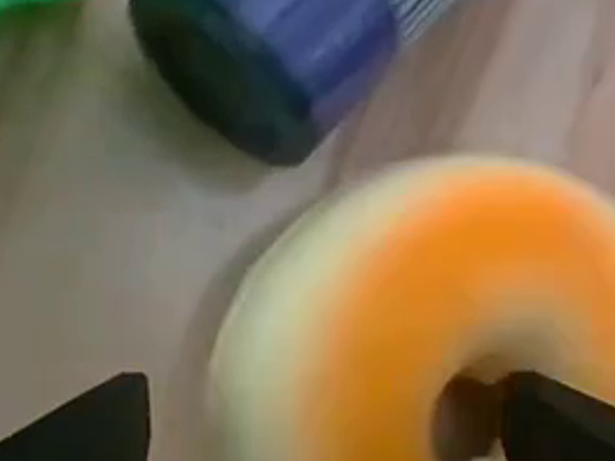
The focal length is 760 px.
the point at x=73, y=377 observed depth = 112 mm
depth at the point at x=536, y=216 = 108 mm
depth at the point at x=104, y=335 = 114 mm
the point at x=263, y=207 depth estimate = 124 mm
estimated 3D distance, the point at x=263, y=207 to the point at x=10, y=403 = 49 mm
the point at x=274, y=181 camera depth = 125 mm
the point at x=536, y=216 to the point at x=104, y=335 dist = 66 mm
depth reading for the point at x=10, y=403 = 109 mm
